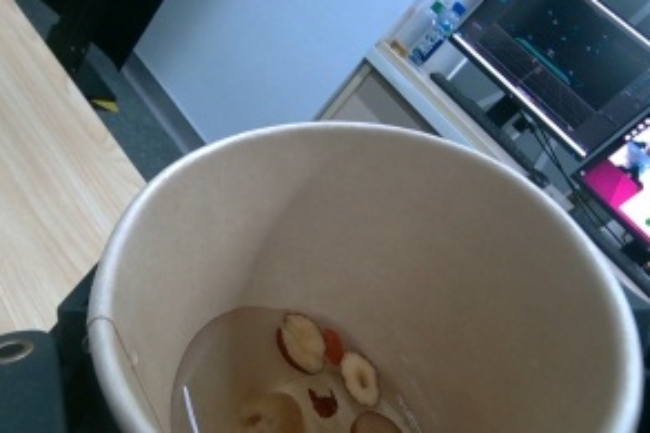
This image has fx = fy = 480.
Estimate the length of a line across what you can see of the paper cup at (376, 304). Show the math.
Physical size ≈ 7.7 cm
Edges: (89, 304), (626, 304)
Size in the image = 626 − 89 = 537 px
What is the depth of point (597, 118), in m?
1.494
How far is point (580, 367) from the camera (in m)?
0.072
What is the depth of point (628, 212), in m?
1.450
